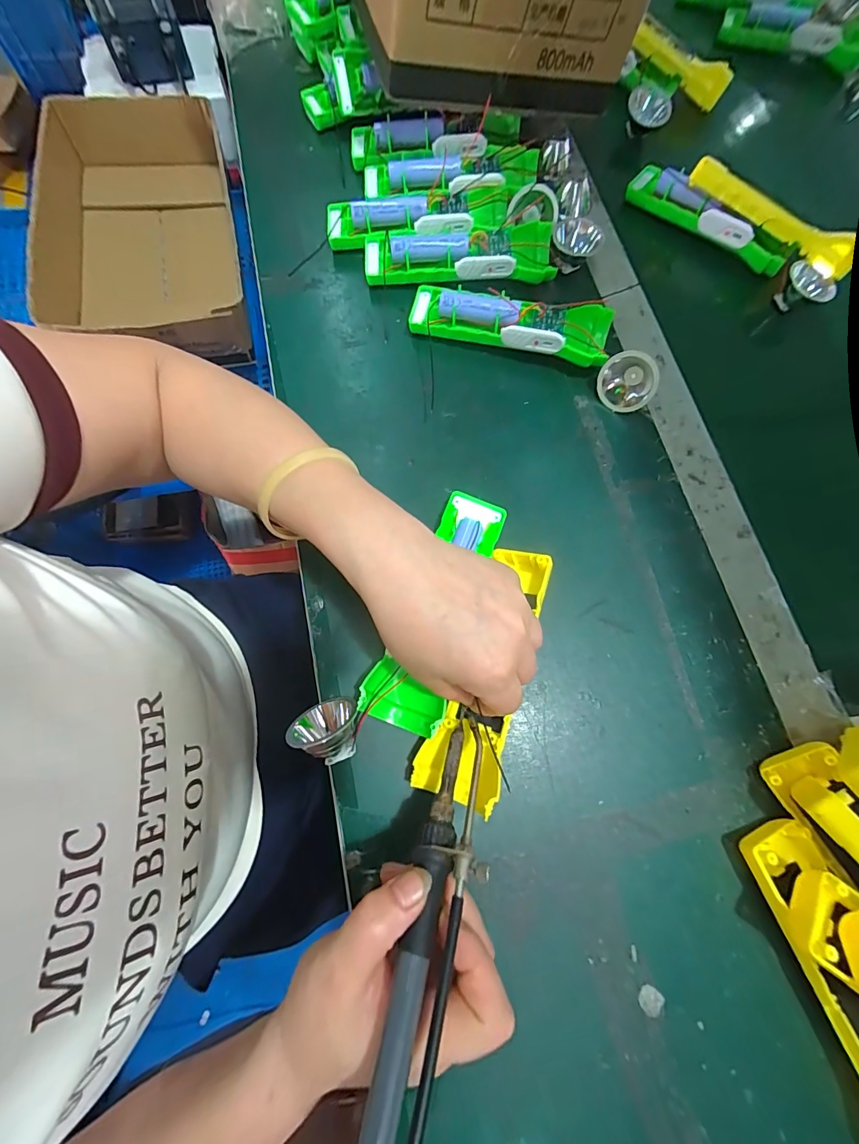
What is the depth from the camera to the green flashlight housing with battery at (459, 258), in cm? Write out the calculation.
Edges: (364, 255), (551, 251)
Physical span across the view ≈ 16.4 cm
Apparent span = sqrt((551 - 364)^2 + (255 - 251)^2) = 187 px
Focal length ≈ 430 px
Distance from the camera = focal length * physical span / apparent span = 430 * 16.4 / 187 = 37.7 cm
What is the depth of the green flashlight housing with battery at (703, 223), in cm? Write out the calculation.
Edges: (634, 177), (788, 260)
Physical span across the view ≈ 16.6 cm
Apparent span = sqrt((788 - 634)^2 + (260 - 177)^2) = 175 px
Distance from the camera = focal length * physical span / apparent span = 430 * 16.6 / 175 = 40.8 cm
